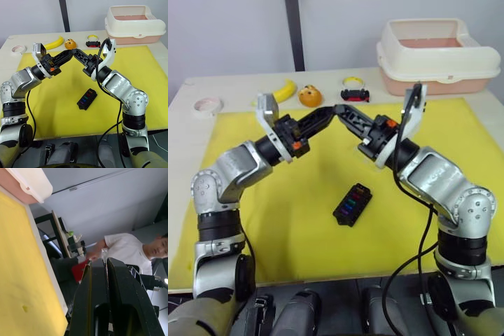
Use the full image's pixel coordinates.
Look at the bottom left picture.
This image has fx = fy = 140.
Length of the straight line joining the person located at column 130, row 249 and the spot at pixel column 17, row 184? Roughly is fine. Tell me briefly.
Just about 80 centimeters.

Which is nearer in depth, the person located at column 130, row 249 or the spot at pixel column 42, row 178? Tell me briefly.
Closer: the spot at pixel column 42, row 178

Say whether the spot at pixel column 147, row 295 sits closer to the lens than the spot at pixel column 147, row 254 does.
Yes

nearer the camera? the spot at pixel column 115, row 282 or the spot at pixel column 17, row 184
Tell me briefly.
Going with the spot at pixel column 115, row 282.

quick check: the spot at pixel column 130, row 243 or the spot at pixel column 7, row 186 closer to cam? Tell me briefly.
The closer one is the spot at pixel column 7, row 186.

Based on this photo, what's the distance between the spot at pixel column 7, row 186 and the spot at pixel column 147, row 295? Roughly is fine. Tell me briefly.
56 centimeters

